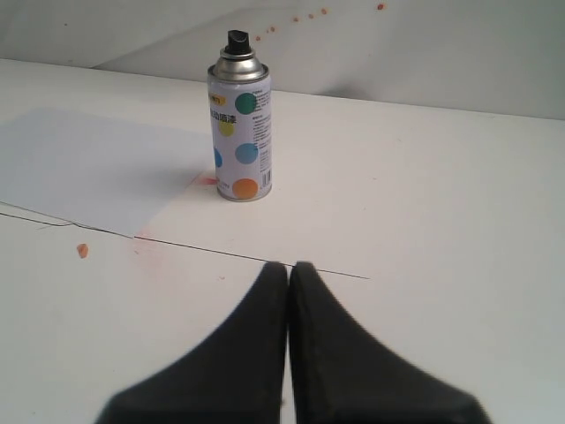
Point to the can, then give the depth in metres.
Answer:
(239,132), 0.417 metres

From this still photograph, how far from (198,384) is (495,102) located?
70.1 cm

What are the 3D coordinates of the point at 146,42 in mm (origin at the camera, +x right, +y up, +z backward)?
(-229, 258, -744)

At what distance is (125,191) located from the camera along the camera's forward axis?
0.477 meters

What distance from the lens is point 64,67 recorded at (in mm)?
812

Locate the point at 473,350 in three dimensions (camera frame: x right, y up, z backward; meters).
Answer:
(0.138, -0.112, -0.316)

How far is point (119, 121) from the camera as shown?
62.4 centimetres

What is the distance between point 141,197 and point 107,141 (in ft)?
0.487

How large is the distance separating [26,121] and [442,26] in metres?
0.600

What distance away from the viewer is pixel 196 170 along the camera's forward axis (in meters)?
0.517

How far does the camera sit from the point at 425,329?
32.9 cm

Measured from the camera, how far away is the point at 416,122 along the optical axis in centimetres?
63.8

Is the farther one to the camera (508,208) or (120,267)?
(508,208)

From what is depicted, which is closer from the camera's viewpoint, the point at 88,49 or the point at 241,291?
the point at 241,291

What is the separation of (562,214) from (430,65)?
298 mm

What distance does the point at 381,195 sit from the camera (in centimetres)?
47.7

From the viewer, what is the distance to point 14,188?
1.565ft
